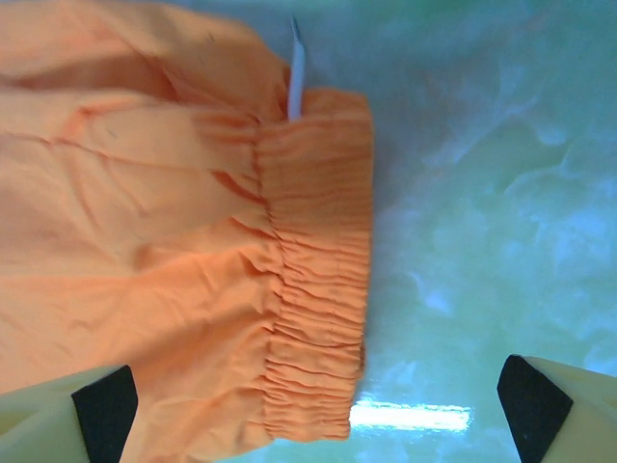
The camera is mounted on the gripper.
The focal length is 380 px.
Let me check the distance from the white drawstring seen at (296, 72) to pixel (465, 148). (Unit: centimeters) 9.3
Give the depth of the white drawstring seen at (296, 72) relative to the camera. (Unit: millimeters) 195
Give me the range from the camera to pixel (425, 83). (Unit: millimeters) 185
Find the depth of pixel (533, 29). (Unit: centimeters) 17.0
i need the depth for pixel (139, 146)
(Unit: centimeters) 18.5
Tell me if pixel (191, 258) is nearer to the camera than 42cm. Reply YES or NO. YES.
